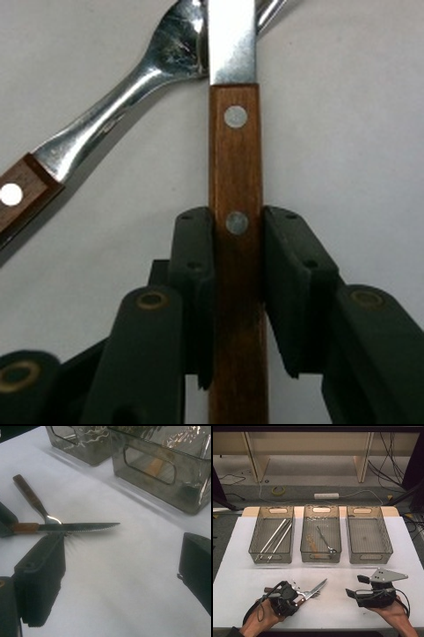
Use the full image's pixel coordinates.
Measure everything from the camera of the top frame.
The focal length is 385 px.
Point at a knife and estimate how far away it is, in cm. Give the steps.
Pixel: (235, 159)
Opposite edges: (212, 212), (260, 212)
Size in pixels = 260 - 212 = 48 px
True size ≈ 1.1 cm
Distance = focal length · true size / size in pixels = 385 · 1.1 / 48 = 8.8 cm
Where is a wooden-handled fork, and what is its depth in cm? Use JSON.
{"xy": [96, 124], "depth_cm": 11.0}
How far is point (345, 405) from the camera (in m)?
0.061
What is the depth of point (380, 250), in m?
0.112
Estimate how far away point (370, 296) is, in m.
0.067
